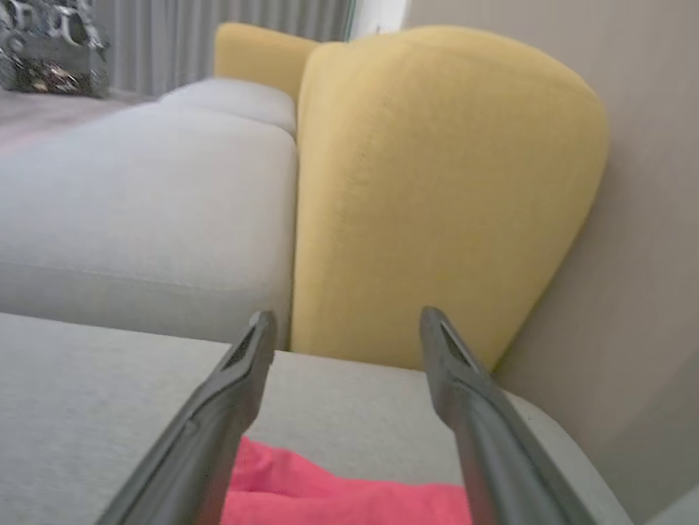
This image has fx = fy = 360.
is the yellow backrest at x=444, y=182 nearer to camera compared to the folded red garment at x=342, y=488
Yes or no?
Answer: no
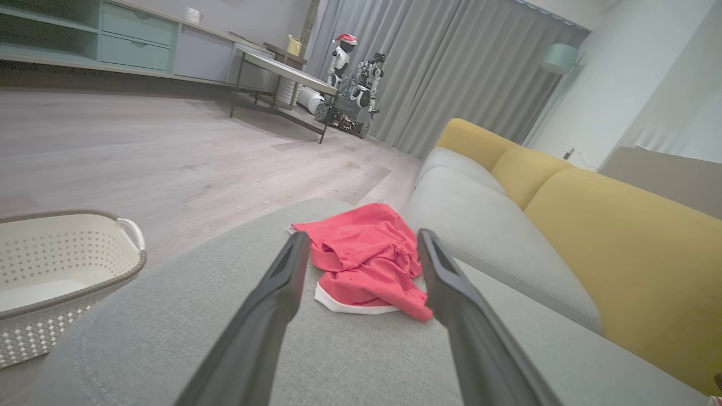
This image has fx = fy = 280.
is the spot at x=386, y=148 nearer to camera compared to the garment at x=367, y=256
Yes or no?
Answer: no
